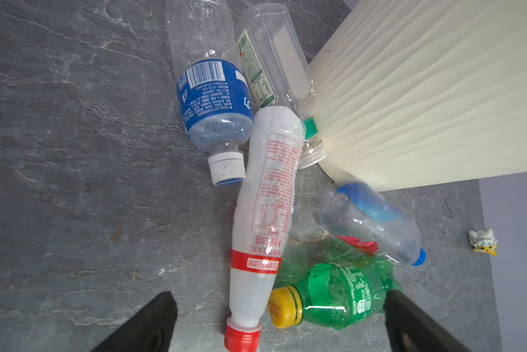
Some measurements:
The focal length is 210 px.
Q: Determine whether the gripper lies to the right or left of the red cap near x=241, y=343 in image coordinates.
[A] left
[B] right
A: [B] right
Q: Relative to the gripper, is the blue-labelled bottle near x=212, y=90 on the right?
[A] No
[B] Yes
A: [A] No
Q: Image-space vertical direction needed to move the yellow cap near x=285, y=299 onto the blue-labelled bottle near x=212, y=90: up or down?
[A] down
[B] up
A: [B] up
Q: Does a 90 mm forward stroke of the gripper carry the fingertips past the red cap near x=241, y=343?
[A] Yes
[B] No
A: [A] Yes
